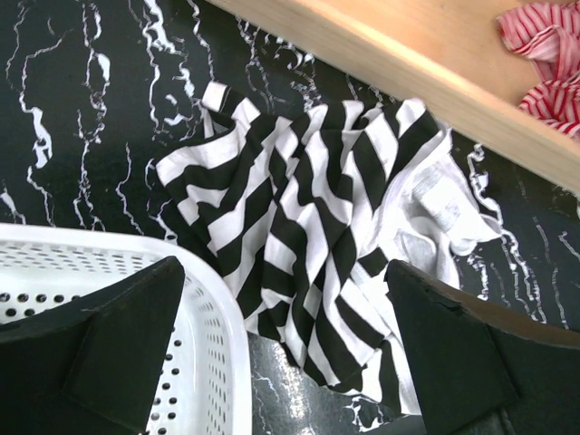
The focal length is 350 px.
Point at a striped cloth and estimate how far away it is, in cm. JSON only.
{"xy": [301, 204], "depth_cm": 26.7}
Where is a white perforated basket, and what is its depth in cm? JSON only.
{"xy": [51, 266], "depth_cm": 24.9}
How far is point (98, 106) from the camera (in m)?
0.303
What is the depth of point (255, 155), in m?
0.293
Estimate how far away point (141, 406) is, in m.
0.108
